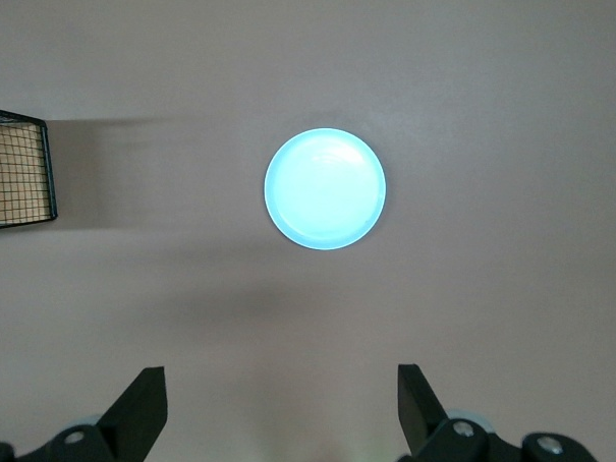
Say how far pixel (496,243) is from pixel (317,314).
(A) 55.7 in
(B) 12.1 in
(C) 26.0 in
=> (B)
Say how far pixel (292,295) is from pixel (276,451).
(A) 6.1 in
(B) 11.2 in
=> (B)
Say how far pixel (229,188) is from pixel (270,442).
(A) 17.5 in
(B) 38.3 in
(C) 8.0 in
=> (A)
What's the depth of pixel (229,188) in this frame?
(A) 24.5 in
(B) 7.3 in
(C) 10.9 in
(D) 16.3 in
=> (A)
Depth of pixel (276,451) from the viewer?
(A) 45.4 in
(B) 76.4 in
(C) 27.0 in
=> (C)
What's the distance to pixel (292,295) from the camera position?
(A) 25.4 in
(B) 15.0 in
(C) 8.9 in
(D) 42.7 in
=> (A)
How far does pixel (270,442) lie from the point of view of this shot?
(A) 12.8 in
(B) 26.9 in
=> (B)
Estimate the distance from the camera to pixel (445,219).
(A) 13.3 in
(B) 4.0 in
(C) 7.3 in
(D) 24.3 in
=> (D)
